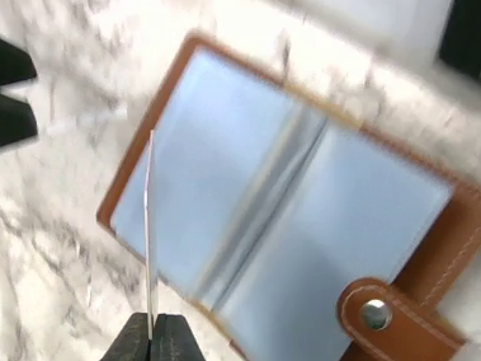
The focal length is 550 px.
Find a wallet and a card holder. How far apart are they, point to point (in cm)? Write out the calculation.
Wallet: pixel (322, 233), depth ≈ 20.1 cm
Card holder: pixel (405, 341), depth ≈ 17.0 cm
Difference across the image ≈ 3.9 cm
Depth difference = 20.1 - 17.0 = 3.1 cm
Straight-line distance = √(difference across the image² + depth difference²) = √(3.9² + 3.1²) = 5.0 cm
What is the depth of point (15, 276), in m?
0.333
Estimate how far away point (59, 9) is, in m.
0.314
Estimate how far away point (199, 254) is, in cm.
24.1
